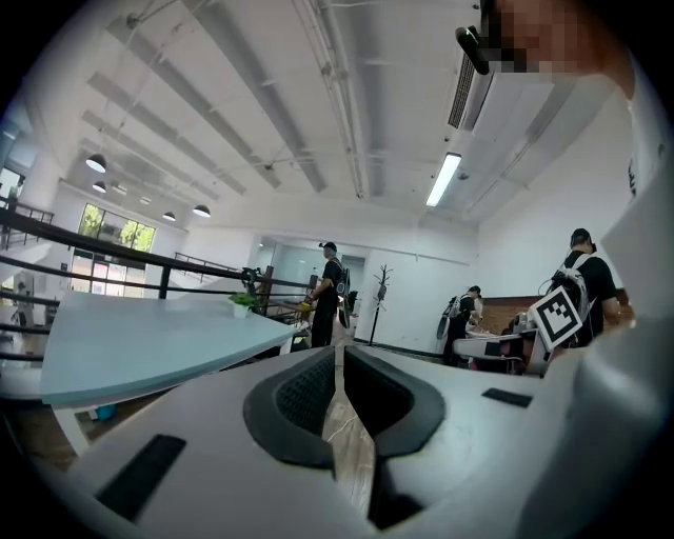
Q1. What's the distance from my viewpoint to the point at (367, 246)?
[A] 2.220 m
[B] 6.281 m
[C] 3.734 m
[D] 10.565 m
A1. C

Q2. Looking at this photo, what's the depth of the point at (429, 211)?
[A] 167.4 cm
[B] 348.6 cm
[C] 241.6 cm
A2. B

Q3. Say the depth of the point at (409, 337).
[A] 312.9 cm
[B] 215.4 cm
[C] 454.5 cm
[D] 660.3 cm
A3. A

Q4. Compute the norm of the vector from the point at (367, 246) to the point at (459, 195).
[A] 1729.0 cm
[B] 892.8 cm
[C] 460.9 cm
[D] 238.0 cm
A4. D

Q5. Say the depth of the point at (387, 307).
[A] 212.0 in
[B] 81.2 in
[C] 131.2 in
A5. C

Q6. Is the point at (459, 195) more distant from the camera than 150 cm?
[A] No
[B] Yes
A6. B

